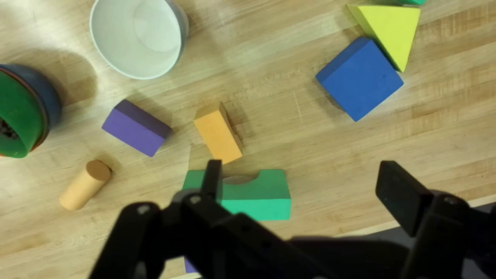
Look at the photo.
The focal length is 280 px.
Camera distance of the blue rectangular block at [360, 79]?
approx. 13.7 in
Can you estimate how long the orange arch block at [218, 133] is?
approx. 3.3 in
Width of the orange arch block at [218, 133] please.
approx. 1.6 in
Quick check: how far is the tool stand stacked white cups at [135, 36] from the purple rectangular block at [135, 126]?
approx. 5.6 in
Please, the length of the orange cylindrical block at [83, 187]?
approx. 3.4 in
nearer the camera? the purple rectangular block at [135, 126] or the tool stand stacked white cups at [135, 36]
the tool stand stacked white cups
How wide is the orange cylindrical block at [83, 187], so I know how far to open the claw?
approx. 1.4 in
